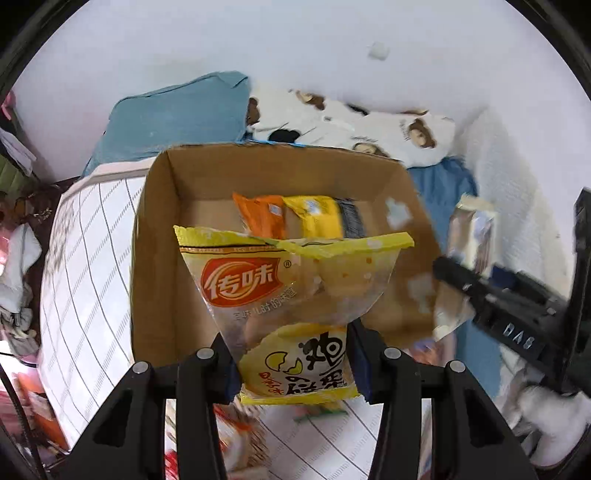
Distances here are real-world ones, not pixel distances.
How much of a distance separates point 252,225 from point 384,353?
0.804ft

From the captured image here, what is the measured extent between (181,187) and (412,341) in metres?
0.354

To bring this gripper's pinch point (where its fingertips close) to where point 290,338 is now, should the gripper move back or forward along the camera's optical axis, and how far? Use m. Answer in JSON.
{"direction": "back", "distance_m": 0.048}

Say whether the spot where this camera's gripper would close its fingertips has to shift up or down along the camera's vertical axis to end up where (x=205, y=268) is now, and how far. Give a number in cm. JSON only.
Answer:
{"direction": "up", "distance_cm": 2.9}

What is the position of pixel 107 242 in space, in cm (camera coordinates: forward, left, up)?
(25.6, 29.0, 1.3)

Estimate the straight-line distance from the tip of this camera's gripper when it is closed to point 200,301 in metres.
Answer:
0.178

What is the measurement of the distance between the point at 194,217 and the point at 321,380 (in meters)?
0.278

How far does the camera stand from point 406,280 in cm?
31.3

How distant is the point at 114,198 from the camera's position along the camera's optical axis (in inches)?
10.92

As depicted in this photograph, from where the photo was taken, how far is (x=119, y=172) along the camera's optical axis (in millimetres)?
294

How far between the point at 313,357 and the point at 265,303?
3.3 centimetres

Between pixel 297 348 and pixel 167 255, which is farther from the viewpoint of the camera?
pixel 167 255

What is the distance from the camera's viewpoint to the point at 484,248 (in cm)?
16.7

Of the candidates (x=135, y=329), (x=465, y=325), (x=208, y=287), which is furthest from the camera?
(x=465, y=325)

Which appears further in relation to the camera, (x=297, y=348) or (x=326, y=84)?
(x=326, y=84)

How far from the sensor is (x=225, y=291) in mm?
74

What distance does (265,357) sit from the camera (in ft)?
0.276

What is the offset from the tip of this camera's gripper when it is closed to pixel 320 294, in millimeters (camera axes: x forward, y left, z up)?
(-50, -8, 19)

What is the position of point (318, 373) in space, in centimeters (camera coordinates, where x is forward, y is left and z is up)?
(9.1, -1.0, -5.6)

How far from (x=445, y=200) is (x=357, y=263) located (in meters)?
1.090

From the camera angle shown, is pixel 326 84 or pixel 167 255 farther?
pixel 326 84

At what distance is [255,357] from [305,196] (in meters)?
0.287

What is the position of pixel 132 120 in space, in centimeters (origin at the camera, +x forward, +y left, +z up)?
(69.1, 74.1, 58.8)

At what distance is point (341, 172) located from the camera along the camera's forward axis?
0.308m

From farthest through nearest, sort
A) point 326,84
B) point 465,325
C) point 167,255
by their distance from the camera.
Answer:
1. point 326,84
2. point 465,325
3. point 167,255

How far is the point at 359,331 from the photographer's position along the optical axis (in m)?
0.089

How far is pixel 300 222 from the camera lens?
12.31 inches
